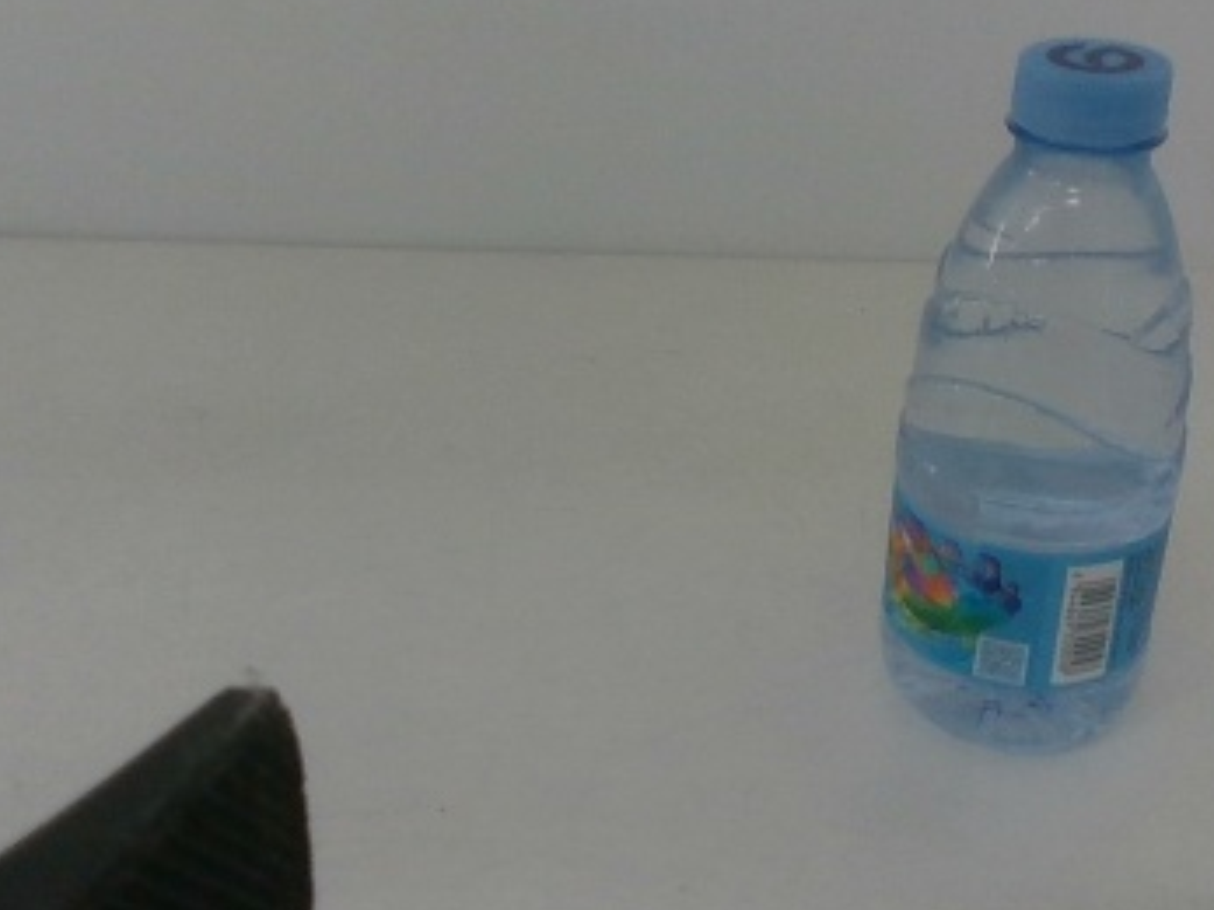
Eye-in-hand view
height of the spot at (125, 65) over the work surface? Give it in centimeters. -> 7.2
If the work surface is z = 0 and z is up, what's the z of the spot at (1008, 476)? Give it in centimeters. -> 7.8
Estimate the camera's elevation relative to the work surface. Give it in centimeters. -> 25.1
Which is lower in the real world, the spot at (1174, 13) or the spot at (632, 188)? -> spot at (632, 188)
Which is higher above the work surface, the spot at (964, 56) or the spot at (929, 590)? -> spot at (964, 56)
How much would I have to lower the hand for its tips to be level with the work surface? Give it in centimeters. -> 16.7
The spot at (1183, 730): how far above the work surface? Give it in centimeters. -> 0.0
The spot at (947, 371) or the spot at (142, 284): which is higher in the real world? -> spot at (947, 371)
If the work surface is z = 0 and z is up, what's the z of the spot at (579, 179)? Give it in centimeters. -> 3.1
